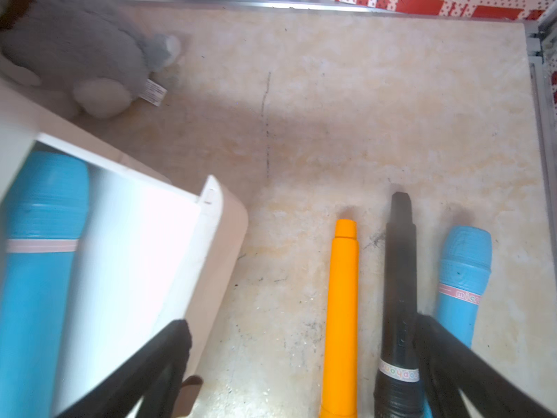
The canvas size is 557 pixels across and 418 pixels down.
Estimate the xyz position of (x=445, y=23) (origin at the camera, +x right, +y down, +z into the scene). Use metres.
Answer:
(0.250, -0.259, 0.327)

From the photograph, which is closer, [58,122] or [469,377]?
[469,377]

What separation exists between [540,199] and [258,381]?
39.2 centimetres

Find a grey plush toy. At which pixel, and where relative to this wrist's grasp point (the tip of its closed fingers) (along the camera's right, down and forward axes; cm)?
(81, 61), offset (-22.5, -20.2, 18.2)

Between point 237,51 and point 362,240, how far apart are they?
310mm

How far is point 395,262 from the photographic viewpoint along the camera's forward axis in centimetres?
24.1

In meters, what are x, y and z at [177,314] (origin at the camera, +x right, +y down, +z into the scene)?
(-0.057, 0.056, 0.140)

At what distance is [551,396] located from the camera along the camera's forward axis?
222 mm

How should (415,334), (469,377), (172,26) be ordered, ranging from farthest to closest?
1. (172,26)
2. (415,334)
3. (469,377)

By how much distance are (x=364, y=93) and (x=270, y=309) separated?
0.956 feet

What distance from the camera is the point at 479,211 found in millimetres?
268

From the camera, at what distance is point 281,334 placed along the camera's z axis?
10.51 inches

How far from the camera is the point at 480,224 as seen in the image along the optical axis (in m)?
0.265

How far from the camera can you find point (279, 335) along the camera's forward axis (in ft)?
0.876

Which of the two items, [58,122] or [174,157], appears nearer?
[58,122]

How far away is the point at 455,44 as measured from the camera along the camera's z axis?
0.317 meters

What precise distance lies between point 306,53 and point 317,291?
0.309 meters

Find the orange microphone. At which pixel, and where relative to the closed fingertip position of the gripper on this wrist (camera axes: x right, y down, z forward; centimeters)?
(341,308), offset (5.7, 4.5, 14.0)

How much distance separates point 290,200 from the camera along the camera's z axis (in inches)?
11.68

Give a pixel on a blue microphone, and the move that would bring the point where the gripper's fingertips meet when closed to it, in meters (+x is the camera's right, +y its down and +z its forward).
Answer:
(38,260), offset (-0.181, -0.015, 0.089)
